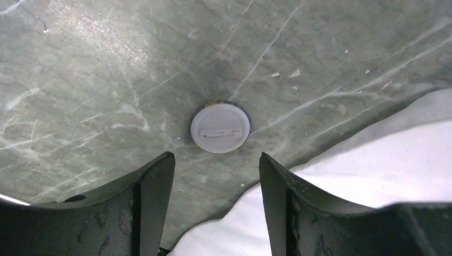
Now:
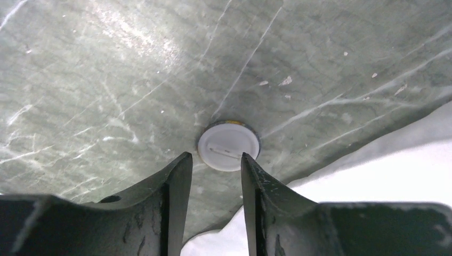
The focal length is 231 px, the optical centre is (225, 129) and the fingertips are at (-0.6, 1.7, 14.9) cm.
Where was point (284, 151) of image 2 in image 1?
[286, 140]
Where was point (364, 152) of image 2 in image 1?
[358, 138]
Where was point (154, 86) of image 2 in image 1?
[173, 73]
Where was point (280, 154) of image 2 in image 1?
[282, 143]
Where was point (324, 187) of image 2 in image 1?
[322, 171]
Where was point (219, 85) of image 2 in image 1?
[236, 74]
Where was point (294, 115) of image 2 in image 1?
[298, 105]
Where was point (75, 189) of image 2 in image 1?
[73, 181]
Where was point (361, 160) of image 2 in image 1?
[356, 144]
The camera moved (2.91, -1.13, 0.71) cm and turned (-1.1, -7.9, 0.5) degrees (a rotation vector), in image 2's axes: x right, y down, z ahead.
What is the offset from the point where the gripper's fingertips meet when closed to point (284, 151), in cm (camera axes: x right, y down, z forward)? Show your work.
Match in image 1: (286, 140)
Lens distortion: small
Corrected for the turn = (286, 140) rotated by (1.1, 7.9, -0.5) degrees = (322, 135)
Disparity in x = 322 - 284 = 38 px
Pixels from centre = 322 - 225 = 97 px
Depth = (focal length * move right - pixels from centre * move ahead) / disparity = (231 * 2.91 - 97 * 0.71) / 38 = (672.21 - 68.87) / 38 = 603.34 / 38 = 15.9 cm
Right of the camera = (x - centre x) * depth / focal length = (284 - 225) * 15.9 / 231 = 4.1 cm
Down from the camera = (y - centre y) * depth / focal length = (151 - 129) * 15.9 / 231 = 1.5 cm
From the fingertips = (right, down, depth) - fingertips = (4.1, 1.5, 15.9) - (-0.6, 1.7, 14.9) = (4.7, -0.2, 1.0) cm
Would the fingertips close on that exact spot? maybe
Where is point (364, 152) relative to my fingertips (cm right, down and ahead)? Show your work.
Match in image 1: (358, 138)
Lens distortion: small
Corrected for the turn = (358, 138) rotated by (1.1, 7.9, -0.5) degrees = (404, 133)
Disparity in x = 404 - 364 = 40 px
Pixels from centre = 404 - 225 = 179 px
Depth = (focal length * move right - pixels from centre * move ahead) / disparity = (231 * 2.91 - 179 * 0.71) / 40 = (672.21 - 127.09) / 40 = 545.12 / 40 = 13.6 cm
Right of the camera = (x - centre x) * depth / focal length = (364 - 225) * 13.6 / 231 = 8.2 cm
Down from the camera = (y - centre y) * depth / focal length = (152 - 129) * 13.6 / 231 = 1.4 cm
From the fingertips = (right, down, depth) - fingertips = (8.2, 1.4, 13.6) - (-0.6, 1.7, 14.9) = (8.8, -0.3, -1.3) cm
Would the fingertips close on that exact spot? no
